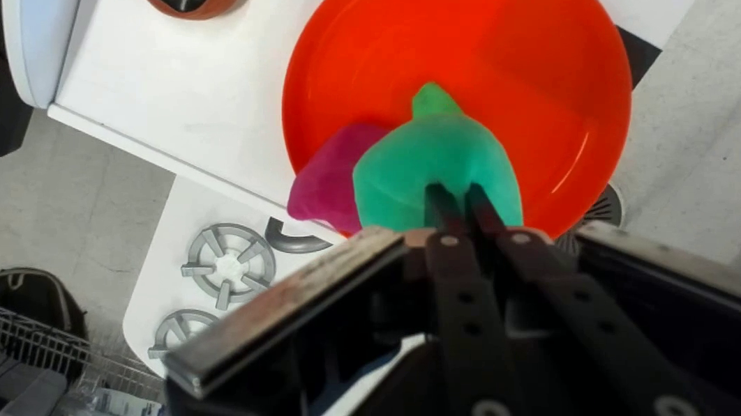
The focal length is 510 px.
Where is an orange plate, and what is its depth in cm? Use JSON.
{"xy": [462, 12], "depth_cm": 26.9}
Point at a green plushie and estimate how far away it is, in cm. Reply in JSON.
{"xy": [443, 150], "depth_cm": 16.9}
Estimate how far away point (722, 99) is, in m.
1.07
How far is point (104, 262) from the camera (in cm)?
130.8
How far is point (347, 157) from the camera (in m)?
0.27
